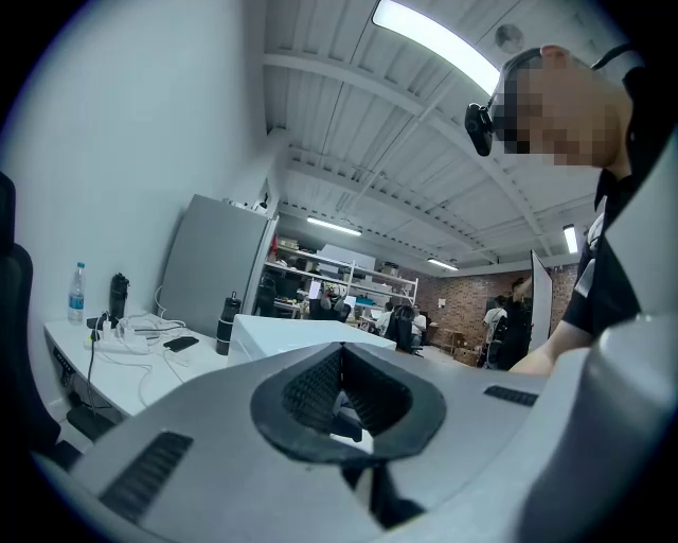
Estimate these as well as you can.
Q1. What's the distance to the point at [242, 299] from the camera position? Use m.
A1. Roughly 0.81 metres.

Q2. Estimate depth: the point at [265, 154]. Use m.
A2. Roughly 1.50 metres.

Q3. Given the point at [371, 176] and the point at [339, 136], return the one closer to the camera.
A3. The point at [339, 136].

Q4. Length of the straight line joining the point at [339, 136] and the point at [317, 169]? Use m.
A4. Roughly 0.70 metres.

Q5. From where the camera sits, does the point at [427, 158] lie nearer than the point at [457, 197]? True or false?
A5. True.

Q6. How far does the point at [317, 169] lie from the point of view of this shot? Use m.
A6. Roughly 2.25 metres.

Q7. Estimate the true distance between the point at [242, 299] and the point at [427, 158]. Use m.
A7. Roughly 2.38 metres.

